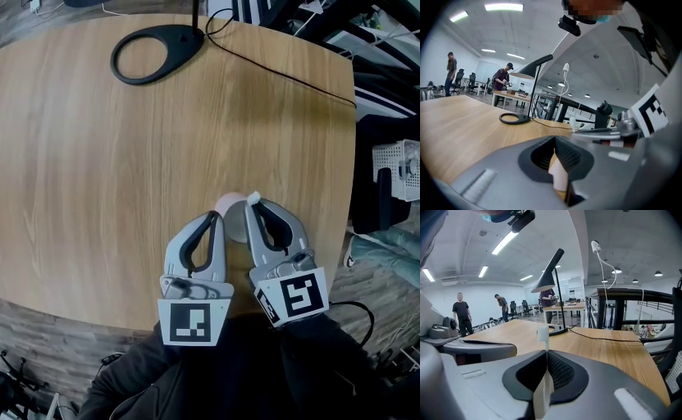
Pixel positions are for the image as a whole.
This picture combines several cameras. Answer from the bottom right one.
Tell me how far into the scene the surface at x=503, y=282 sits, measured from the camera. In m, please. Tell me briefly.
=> It's 4.18 meters away.
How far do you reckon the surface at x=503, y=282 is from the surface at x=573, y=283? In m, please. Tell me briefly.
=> approx 5.03 meters
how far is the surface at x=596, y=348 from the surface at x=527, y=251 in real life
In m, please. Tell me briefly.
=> The distance is about 4.14 meters.
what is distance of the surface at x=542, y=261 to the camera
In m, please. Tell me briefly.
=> Maybe 3.69 meters.
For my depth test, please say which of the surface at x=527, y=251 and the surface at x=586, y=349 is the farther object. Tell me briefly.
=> The surface at x=527, y=251 is farther.
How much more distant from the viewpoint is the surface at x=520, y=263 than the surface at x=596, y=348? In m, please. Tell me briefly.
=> Just about 3.22 meters.
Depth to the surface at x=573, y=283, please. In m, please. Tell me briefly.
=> I'd say 4.55 meters.
